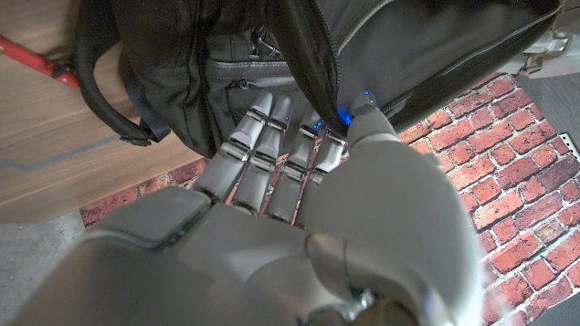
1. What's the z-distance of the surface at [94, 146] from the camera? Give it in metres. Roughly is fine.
approx. 0.41 m
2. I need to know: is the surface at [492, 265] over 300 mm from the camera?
yes
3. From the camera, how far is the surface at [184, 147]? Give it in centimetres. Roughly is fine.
approx. 57 cm
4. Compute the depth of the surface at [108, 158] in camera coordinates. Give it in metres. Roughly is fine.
approx. 0.46 m
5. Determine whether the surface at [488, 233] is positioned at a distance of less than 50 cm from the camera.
no
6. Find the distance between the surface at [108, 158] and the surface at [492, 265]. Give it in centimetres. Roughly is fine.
approx. 111 cm
